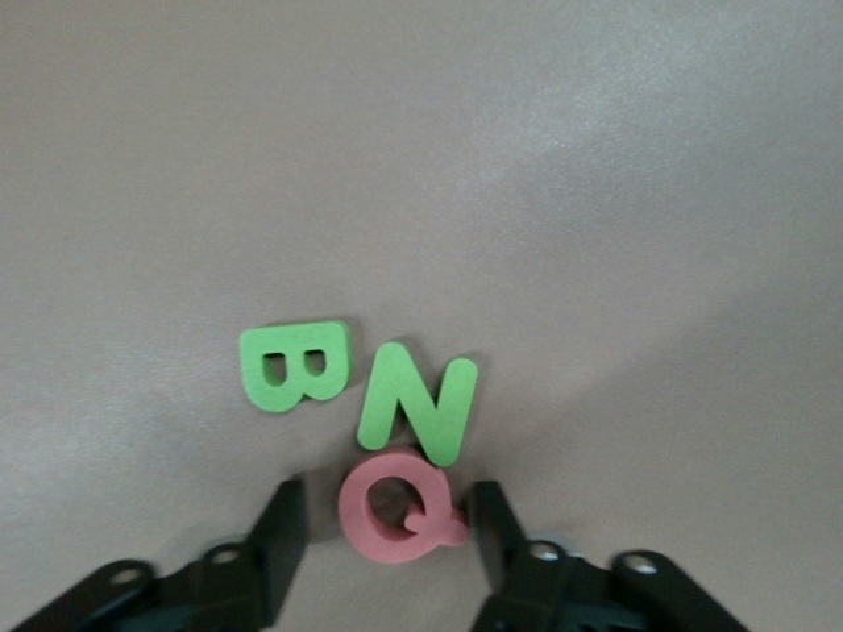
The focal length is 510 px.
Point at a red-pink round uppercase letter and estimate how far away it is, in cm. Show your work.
Position in the image: (431, 526)
Edge pixels: (341, 522), (448, 489)
Apparent size = √((448 - 341)² + (522 - 489)²) = 112 px
Real size ≈ 3.3 cm
Distance = focal length × real size / apparent size = 510 × 3.3 / 112 = 15.0 cm
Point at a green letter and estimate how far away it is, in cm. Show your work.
Position in the image: (397, 382)
Edge pixels: (368, 392), (466, 415)
Apparent size = √((466 - 368)² + (415 - 392)²) = 101 px
Real size ≈ 2.9 cm
Distance = focal length × real size / apparent size = 510 × 2.9 / 101 = 14.6 cm
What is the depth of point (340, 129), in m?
0.151
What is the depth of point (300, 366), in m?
0.147
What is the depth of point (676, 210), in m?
0.148
